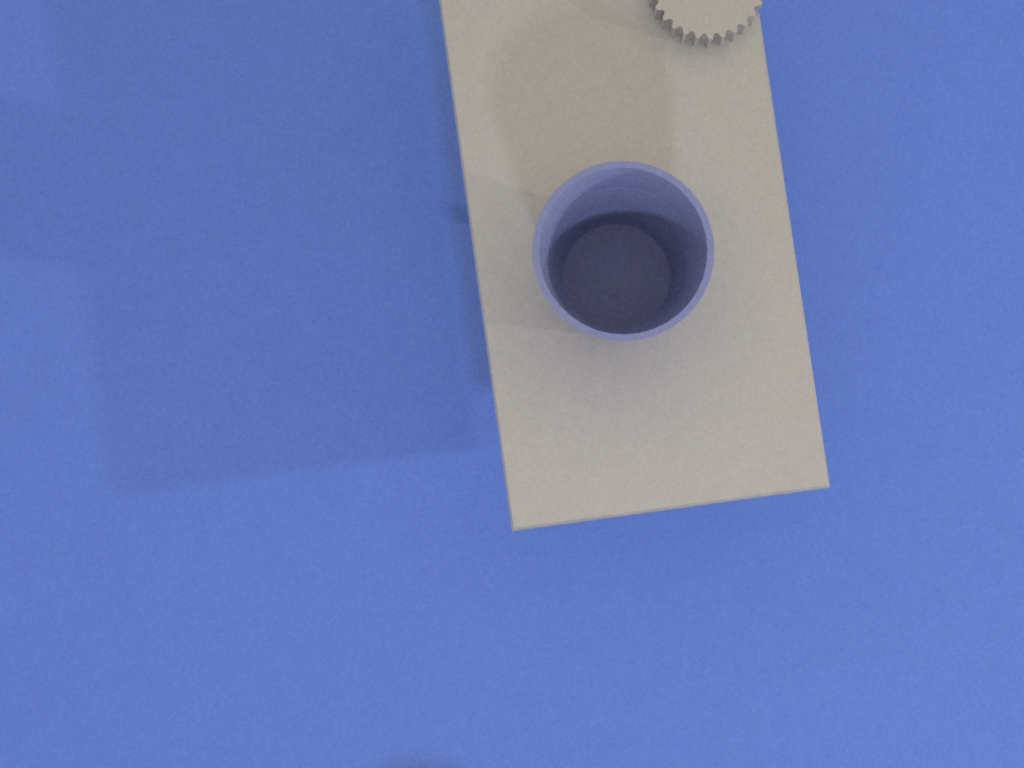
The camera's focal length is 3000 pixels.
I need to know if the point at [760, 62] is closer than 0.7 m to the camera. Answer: No
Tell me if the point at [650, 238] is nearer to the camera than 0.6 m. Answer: No
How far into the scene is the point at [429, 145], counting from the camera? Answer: 1.45 m
